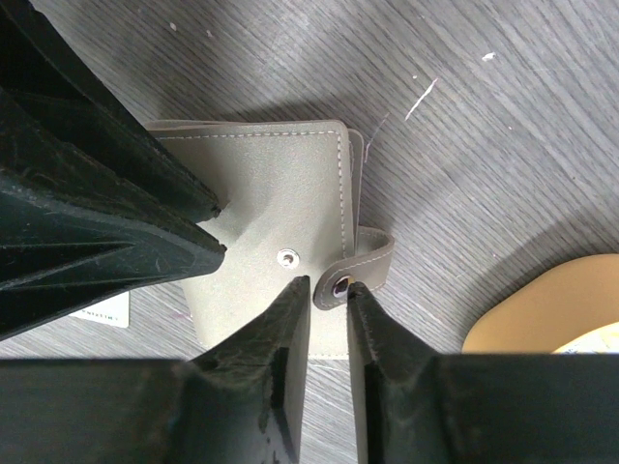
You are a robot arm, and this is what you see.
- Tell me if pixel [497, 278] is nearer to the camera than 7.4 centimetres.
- no
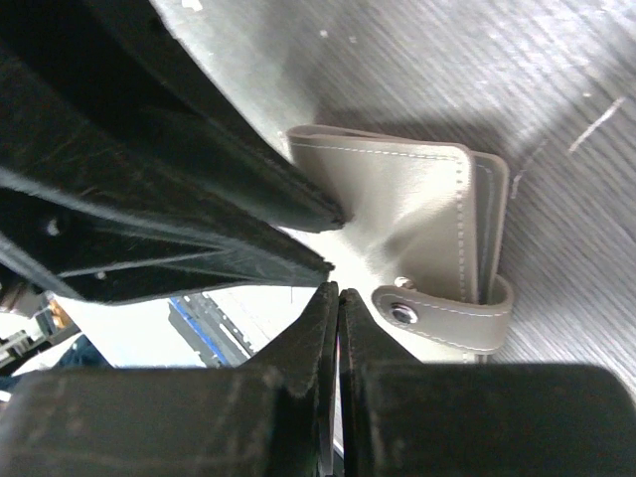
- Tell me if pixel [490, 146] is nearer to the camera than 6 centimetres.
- no
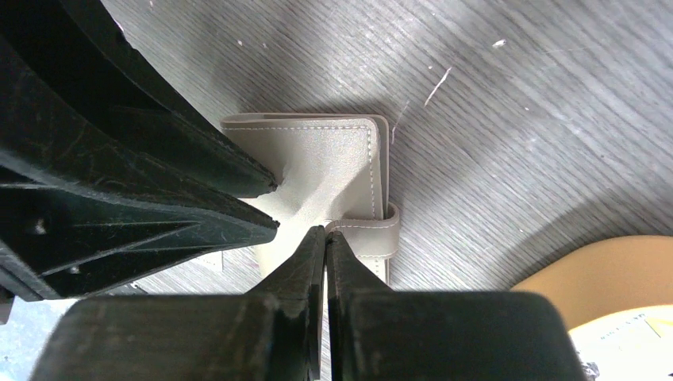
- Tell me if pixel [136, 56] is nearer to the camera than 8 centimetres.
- no
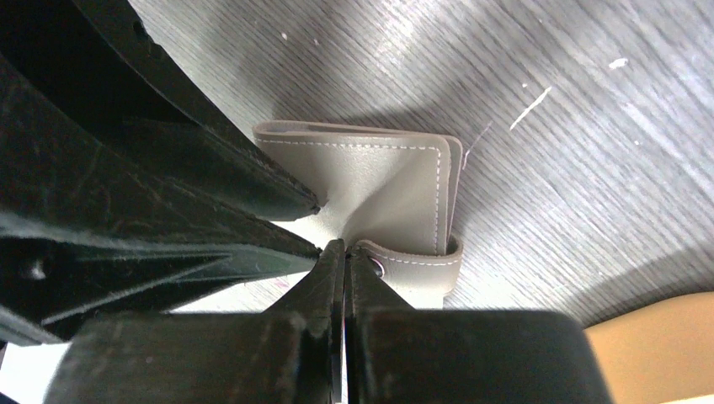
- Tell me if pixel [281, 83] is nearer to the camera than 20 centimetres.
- yes
